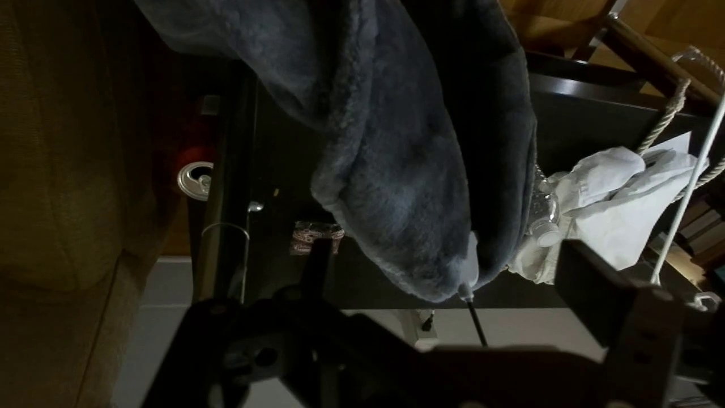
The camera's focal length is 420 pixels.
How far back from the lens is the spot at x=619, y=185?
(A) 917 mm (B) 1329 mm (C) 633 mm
C
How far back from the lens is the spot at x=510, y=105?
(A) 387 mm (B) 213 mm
A
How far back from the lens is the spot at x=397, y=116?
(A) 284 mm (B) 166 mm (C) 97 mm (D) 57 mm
B
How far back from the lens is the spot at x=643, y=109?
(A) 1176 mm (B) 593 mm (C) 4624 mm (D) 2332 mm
B
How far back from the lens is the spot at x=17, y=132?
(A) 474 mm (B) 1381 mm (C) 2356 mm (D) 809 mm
A
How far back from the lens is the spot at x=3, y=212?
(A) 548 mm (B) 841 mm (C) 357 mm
A
